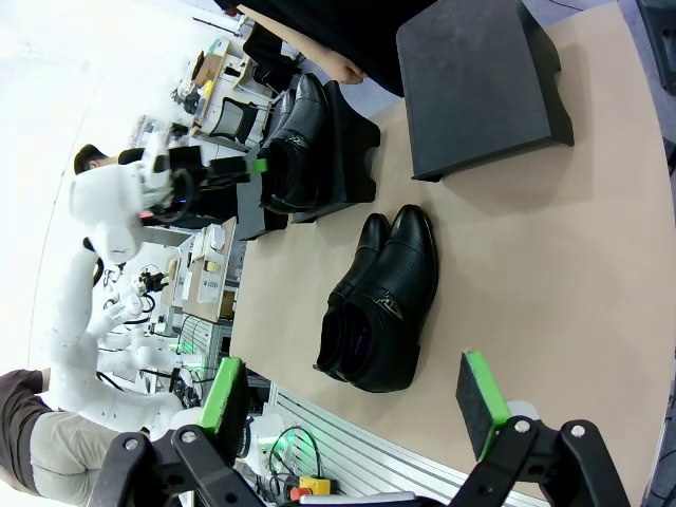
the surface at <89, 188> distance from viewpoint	50.9 cm
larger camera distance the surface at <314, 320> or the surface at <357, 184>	the surface at <314, 320>
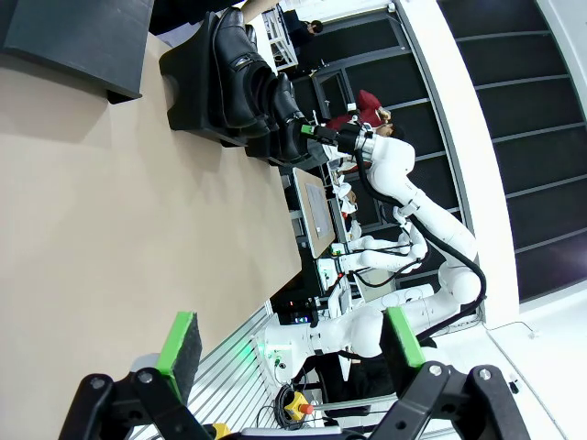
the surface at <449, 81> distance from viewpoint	428.4 cm
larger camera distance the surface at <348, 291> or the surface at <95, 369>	the surface at <348, 291>
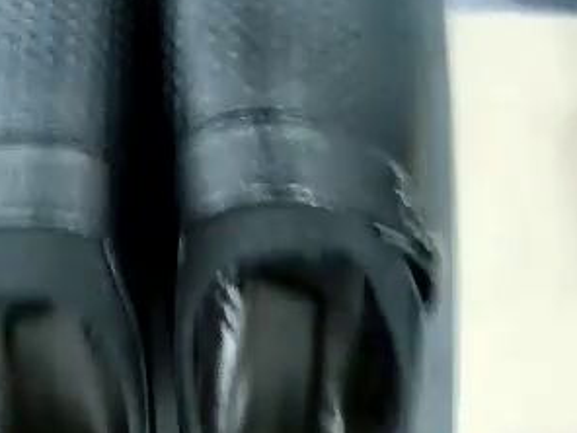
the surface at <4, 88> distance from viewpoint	16.4 cm
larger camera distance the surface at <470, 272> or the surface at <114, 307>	the surface at <470, 272>
